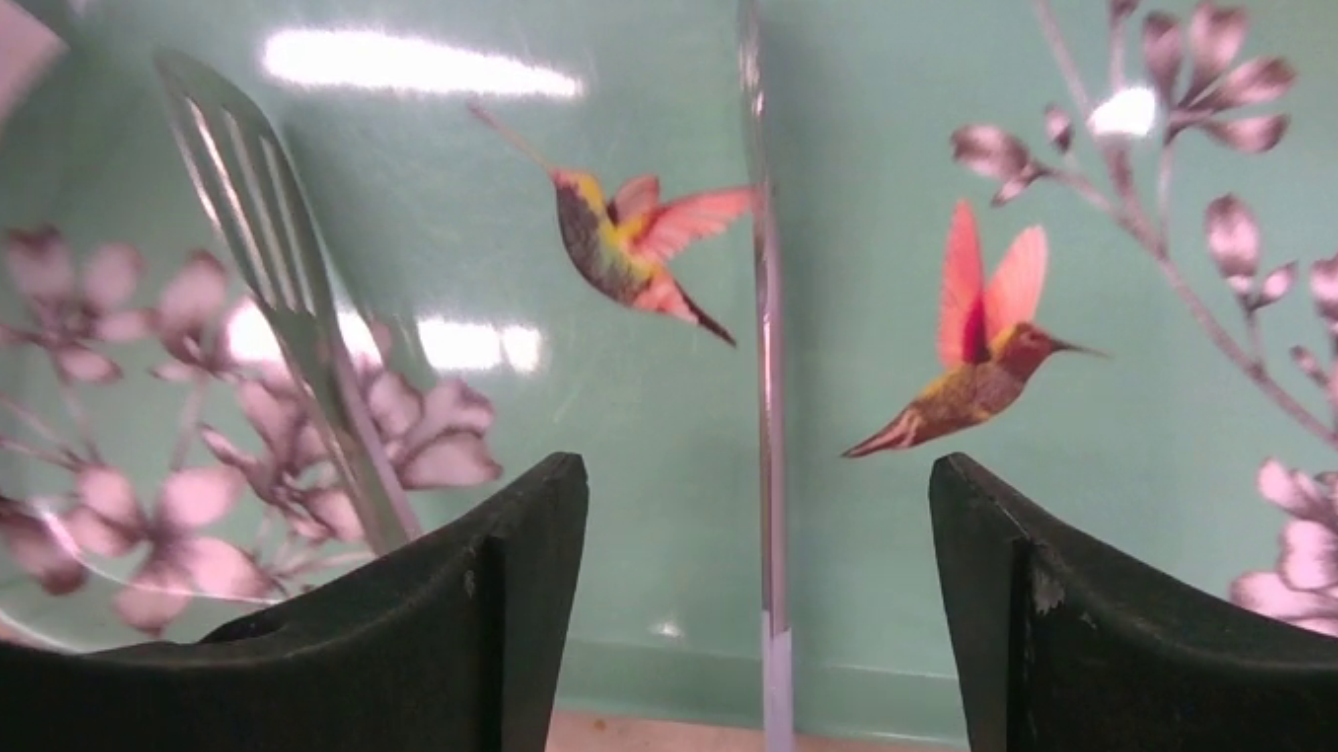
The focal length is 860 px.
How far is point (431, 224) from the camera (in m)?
0.20
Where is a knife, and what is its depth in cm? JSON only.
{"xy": [766, 237], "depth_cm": 20.7}
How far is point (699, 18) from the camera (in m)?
0.21
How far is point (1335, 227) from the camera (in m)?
0.21
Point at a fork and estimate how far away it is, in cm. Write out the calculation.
Pixel: (231, 149)
Endpoints: (258, 307), (329, 277)
Apparent size = √((329 - 258)² + (307 - 277)²) = 77 px
True size ≈ 1.8 cm
Distance from the camera = focal length × true size / apparent size = 860 × 1.8 / 77 = 20.1 cm
